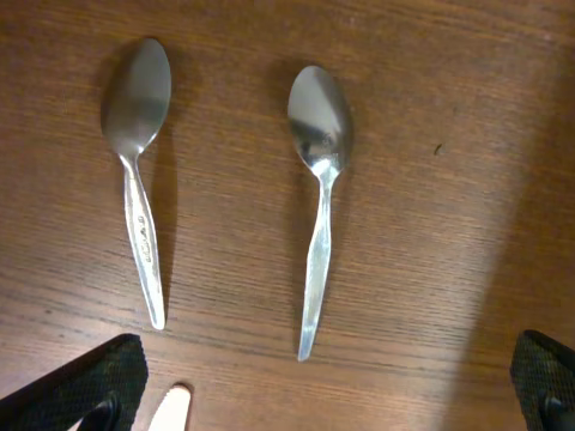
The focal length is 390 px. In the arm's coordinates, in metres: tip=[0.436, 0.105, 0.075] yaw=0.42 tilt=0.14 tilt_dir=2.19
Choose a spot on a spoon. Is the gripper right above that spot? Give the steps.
Spoon: pixel (319, 109)
Where the gripper would land: (334, 237)
Gap right in the picture ≈ -0.007 m
Gap up in the picture ≈ 0.053 m
Picture right, in the arm's axes = (cos(yaw), sin(yaw)) = (cos(0.42), sin(0.42)) = (0.913, 0.408)
Picture up, in the arm's axes = (-sin(yaw), cos(yaw)) = (-0.408, 0.913)
Move = gap right × picture right + gap up × picture up = -0.007 × (0.913, 0.408) + 0.053 × (-0.408, 0.913) = (-0.028, 0.046) m
New position = tip + move = (0.436, 0.105) + (-0.028, 0.046) = (0.408, 0.151) m
Length of the move = √((-0.028)² + 0.046²) = 0.054 m
Lined up (within 0.02 m)? 0.054 ≥ 0.02, so no
